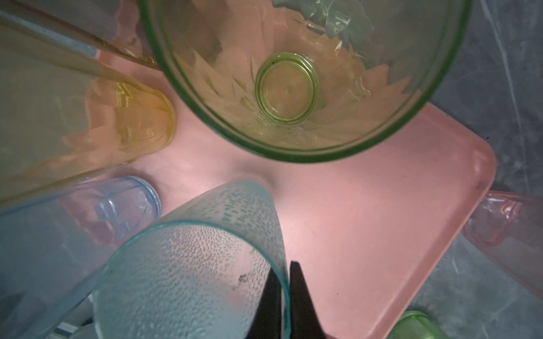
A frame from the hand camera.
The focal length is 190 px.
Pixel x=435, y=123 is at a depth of 191 millimeters.
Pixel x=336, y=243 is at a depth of 210 millimeters.
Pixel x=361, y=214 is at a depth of 205 millimeters.
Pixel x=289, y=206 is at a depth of 201 millimeters.
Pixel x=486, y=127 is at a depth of 196 millimeters.
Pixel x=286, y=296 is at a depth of 73 millimeters.
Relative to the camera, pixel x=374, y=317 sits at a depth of 227 millimeters.
